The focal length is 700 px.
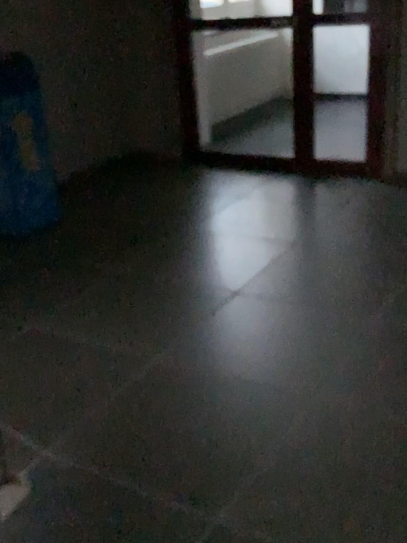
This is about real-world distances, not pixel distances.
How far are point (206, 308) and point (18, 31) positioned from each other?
2.67 m

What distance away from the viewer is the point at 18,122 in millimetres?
4171

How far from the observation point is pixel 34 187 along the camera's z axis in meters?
4.32

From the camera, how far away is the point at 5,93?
4.11 m

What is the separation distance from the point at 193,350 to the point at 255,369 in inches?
12.2

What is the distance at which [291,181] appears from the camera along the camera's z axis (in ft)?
16.3

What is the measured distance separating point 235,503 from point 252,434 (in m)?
0.33

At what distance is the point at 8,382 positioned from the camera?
2.84 metres

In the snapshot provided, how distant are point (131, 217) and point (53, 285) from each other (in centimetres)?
101

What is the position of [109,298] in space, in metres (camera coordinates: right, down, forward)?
(-0.47, 0.13, 3.49)

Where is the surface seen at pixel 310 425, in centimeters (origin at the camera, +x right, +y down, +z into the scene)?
(37, 53, 242)

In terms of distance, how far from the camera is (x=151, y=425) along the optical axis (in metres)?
2.50

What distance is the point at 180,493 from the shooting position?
7.09 feet

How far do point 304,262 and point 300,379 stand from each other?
1098mm

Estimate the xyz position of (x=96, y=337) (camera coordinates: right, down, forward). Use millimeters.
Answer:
(-477, 293, 3133)

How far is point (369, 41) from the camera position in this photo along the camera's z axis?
4.70m

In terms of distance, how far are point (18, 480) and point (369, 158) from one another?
11.4 feet

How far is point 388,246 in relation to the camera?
3.78 m
